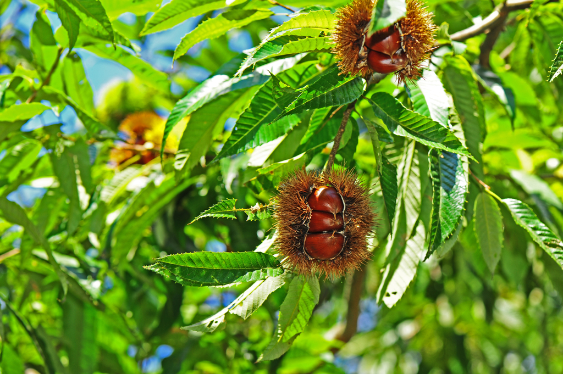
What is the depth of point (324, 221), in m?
1.204
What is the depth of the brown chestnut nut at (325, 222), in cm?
119.2
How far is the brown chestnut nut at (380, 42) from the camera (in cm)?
117.7
